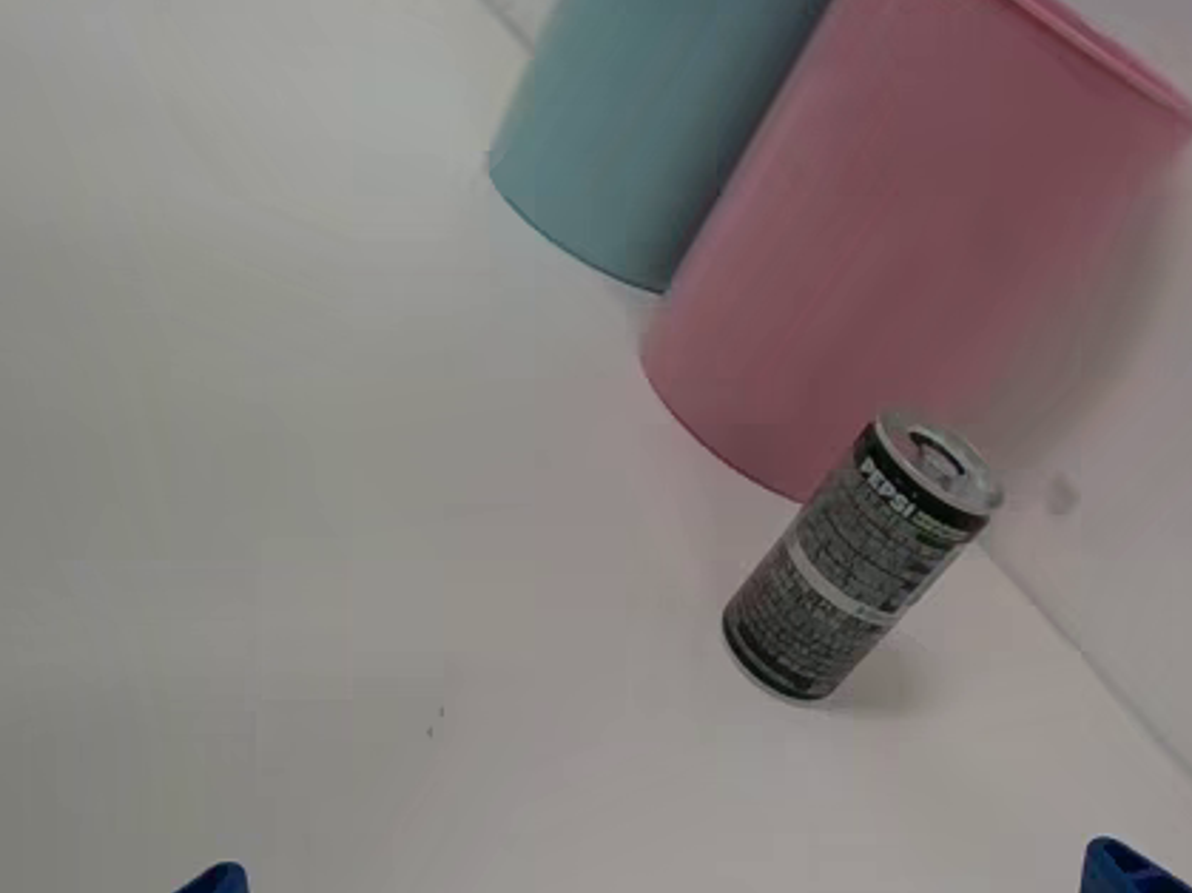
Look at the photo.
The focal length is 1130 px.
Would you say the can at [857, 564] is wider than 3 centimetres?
yep
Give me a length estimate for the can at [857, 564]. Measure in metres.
0.110 metres
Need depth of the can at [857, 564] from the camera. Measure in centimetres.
37.7 centimetres
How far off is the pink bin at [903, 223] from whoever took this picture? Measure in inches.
17.5 inches
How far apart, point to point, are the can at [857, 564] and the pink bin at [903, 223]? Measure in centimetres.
15.5 centimetres
